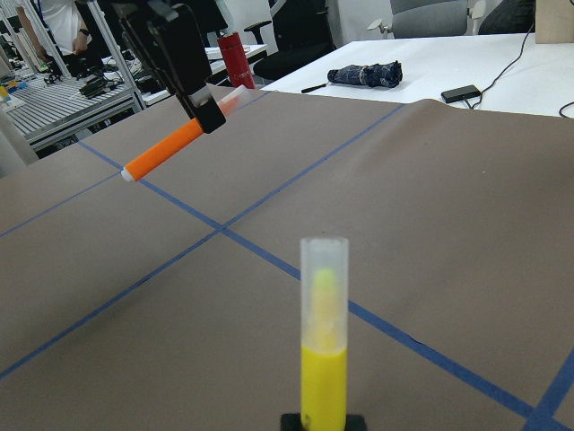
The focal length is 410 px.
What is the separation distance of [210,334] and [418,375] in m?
0.196

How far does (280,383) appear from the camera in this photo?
13.15 inches

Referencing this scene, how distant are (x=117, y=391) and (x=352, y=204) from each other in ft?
1.064

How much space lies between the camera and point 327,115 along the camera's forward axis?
0.781m

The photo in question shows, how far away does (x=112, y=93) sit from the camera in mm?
1756

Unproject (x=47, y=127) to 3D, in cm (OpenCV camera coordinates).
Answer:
(-93.5, -33.5, 160.9)

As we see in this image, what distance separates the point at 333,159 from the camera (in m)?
0.631

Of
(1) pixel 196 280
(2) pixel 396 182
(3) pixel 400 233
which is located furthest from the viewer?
(2) pixel 396 182

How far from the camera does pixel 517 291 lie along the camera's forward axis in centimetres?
34.2

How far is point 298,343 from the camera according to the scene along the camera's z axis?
0.363m

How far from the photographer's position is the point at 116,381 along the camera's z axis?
15.22 inches

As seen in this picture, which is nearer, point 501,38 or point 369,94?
point 369,94

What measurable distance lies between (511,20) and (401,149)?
967 mm

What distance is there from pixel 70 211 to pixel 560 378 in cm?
76.2

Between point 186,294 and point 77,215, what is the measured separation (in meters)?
0.383

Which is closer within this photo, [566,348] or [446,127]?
[566,348]

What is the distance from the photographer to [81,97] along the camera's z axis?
1907 millimetres

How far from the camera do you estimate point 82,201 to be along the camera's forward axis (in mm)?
781

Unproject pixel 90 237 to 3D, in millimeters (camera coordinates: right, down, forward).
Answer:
(-308, 37, 648)

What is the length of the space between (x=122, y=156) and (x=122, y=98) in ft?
3.173

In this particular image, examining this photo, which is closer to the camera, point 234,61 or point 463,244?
point 463,244

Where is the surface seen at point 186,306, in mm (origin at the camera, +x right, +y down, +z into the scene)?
(-108, 100, 445)

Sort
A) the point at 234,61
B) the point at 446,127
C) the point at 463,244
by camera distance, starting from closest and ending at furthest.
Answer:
the point at 463,244 → the point at 446,127 → the point at 234,61
